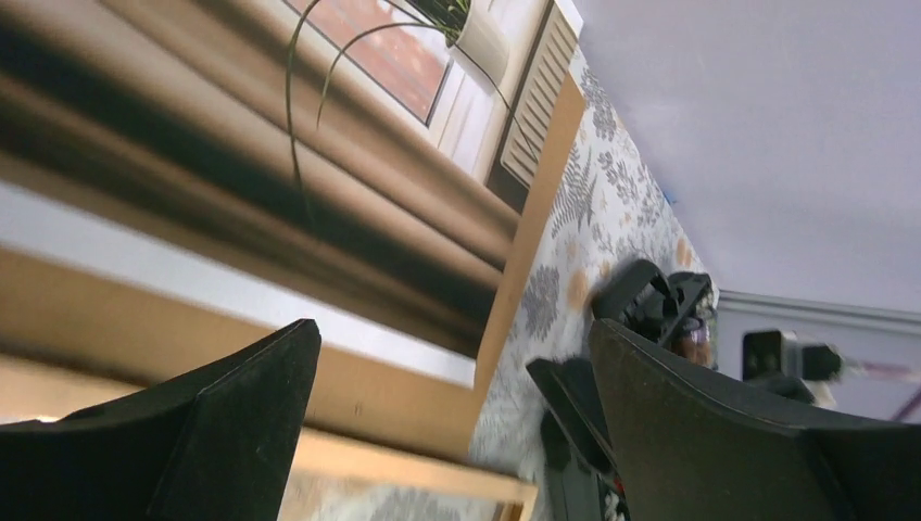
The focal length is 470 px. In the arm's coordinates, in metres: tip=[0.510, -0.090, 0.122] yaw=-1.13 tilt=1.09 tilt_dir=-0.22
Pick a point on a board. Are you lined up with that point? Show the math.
Board: pixel (360, 392)
Where the gripper would land, going straight down: (294, 293)
Gap right in the picture ≈ 0.035 m
Gap up in the picture ≈ -0.056 m
Picture right, in the arm's axes = (cos(yaw), sin(yaw)) = (cos(-1.13), sin(-1.13)) = (0.427, -0.904)
Picture up, in the arm's axes = (-sin(yaw), cos(yaw)) = (0.904, 0.427)
Move = gap right * picture right + gap up * picture up = 0.035 * (0.427, -0.904) + (-0.056) * (0.904, 0.427) = (-0.036, -0.056) m
New position = tip + move = (0.510, -0.090) + (-0.036, -0.056) = (0.474, -0.146) m
Length of the move = sqrt((-0.036)^2 + (-0.056)^2) = 0.067 m
Lined up (within 0.02 m)? 0.067 >= 0.02, so no
